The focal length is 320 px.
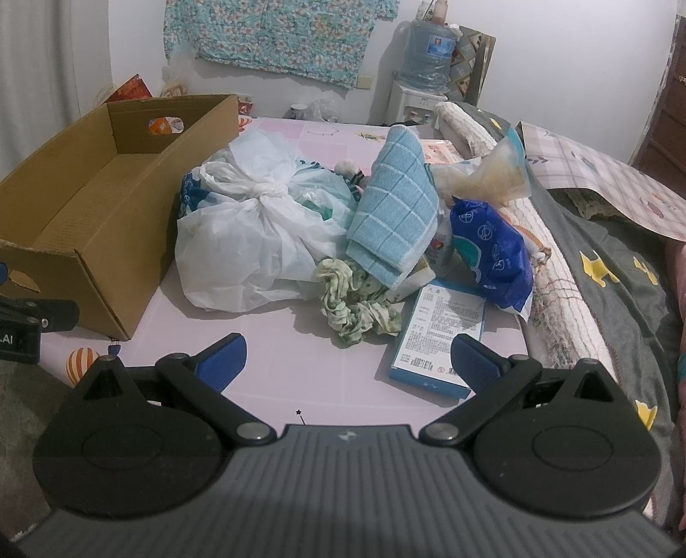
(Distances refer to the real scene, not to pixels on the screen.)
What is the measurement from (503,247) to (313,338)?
196 mm

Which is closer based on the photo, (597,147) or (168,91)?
(168,91)

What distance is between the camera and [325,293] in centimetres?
28.1

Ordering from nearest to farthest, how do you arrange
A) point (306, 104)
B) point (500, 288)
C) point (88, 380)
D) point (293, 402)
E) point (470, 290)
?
point (88, 380), point (293, 402), point (500, 288), point (470, 290), point (306, 104)

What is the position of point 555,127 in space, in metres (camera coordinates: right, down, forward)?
(1.383, -0.918, 1.677)

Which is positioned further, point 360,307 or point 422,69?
point 422,69

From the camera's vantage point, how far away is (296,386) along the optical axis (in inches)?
9.98

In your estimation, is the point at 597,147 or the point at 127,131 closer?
the point at 127,131

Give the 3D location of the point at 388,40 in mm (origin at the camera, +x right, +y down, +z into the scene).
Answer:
(222, -1234, 1450)

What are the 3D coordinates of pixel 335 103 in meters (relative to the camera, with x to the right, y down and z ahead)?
(-0.077, -0.946, 1.718)

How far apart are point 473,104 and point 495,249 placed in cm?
164.7

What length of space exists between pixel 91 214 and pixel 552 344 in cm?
62.3

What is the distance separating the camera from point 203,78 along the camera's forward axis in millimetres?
1508

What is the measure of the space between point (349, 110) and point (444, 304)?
5.709 feet

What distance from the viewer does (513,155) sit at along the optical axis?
30.2 centimetres

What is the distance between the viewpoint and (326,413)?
23.8cm

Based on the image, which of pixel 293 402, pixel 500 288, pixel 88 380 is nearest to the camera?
pixel 88 380

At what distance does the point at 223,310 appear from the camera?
11.17 inches

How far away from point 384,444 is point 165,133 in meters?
0.600

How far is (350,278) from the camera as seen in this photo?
0.288 m

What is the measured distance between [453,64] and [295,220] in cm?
162.7

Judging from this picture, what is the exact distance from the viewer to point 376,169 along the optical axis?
322 mm

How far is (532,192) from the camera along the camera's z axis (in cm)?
40.7
